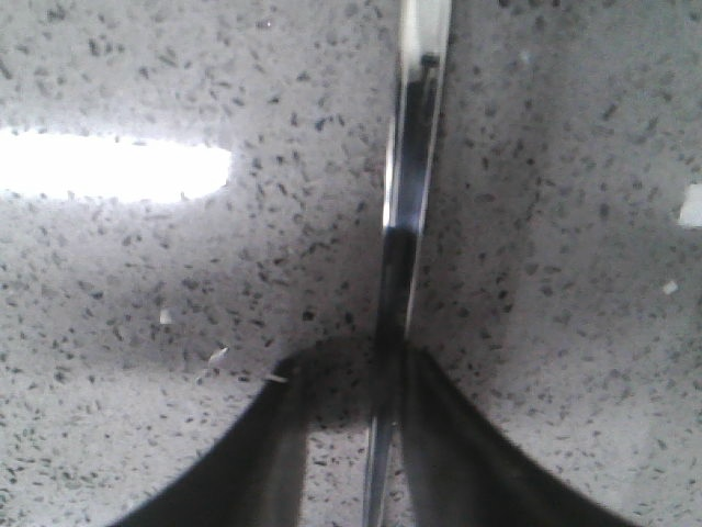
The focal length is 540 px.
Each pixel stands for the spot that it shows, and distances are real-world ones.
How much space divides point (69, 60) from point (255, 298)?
56 millimetres

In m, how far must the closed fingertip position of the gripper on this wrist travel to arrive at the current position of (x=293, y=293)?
0.027

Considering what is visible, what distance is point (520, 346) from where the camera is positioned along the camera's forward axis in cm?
12.8

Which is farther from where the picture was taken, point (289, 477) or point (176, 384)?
point (176, 384)

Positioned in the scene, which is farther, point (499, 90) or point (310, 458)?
point (310, 458)

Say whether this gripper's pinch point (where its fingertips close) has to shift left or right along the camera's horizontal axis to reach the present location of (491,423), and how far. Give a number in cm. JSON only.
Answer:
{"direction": "right", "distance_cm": 1.9}

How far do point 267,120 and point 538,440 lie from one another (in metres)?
0.104

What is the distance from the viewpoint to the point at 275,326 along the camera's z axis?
0.120 meters

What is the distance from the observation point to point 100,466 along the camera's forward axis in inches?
5.08

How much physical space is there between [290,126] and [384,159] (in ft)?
0.065

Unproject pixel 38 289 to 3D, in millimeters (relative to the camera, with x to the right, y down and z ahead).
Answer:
(-63, 8, 111)

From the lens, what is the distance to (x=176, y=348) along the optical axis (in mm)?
119

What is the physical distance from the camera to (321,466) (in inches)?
5.33

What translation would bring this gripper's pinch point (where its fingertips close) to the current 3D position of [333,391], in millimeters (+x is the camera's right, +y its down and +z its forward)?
(-6, 1, 11)

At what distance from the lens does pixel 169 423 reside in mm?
126

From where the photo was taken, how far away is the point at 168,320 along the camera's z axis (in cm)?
11.7

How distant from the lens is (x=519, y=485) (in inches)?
2.65

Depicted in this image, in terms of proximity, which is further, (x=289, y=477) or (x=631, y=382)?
(x=631, y=382)

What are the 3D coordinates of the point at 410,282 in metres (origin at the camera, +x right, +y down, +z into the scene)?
(0.014, 0.007, 0.118)

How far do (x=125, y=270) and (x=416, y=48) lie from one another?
0.238 feet

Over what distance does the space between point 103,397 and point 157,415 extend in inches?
0.49

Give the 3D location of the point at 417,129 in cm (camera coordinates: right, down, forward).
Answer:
(1.4, -2.4, 10.6)

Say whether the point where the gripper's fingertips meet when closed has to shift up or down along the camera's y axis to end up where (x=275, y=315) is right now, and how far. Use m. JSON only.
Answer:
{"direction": "up", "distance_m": 0.018}

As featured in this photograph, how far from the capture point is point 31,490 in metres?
0.130

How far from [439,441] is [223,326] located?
52 mm
